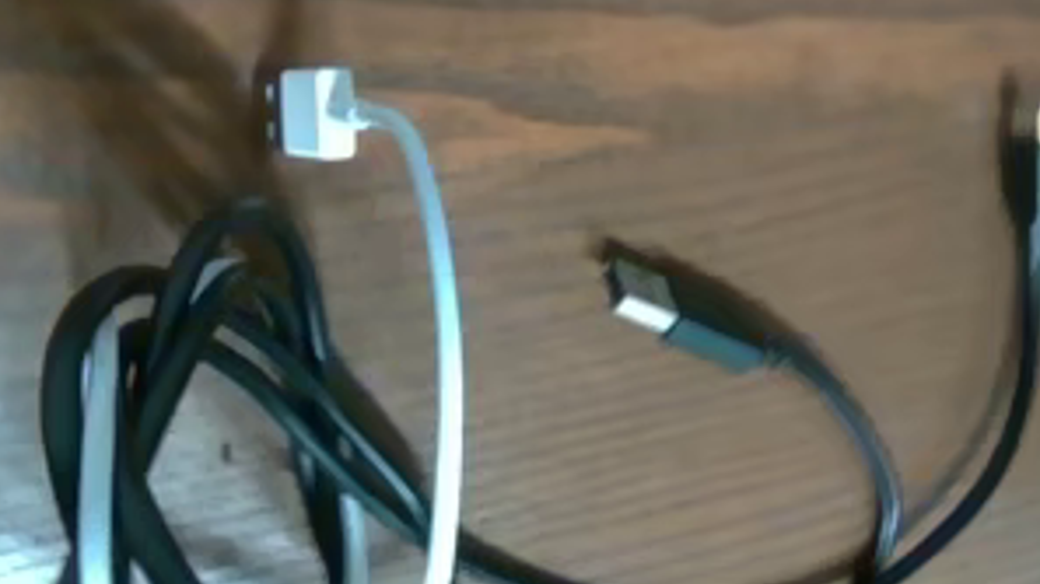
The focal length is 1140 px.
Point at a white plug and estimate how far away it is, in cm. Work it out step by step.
Location: (313, 96)
Edges: (318, 68), (318, 159)
Apparent size = 159 - 68 = 91 px
True size ≈ 1.4 cm
Distance = focal length * true size / apparent size = 1140 * 1.4 / 91 = 17.5 cm
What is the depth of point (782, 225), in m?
0.235
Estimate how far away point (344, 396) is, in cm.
20.9
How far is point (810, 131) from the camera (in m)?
0.233
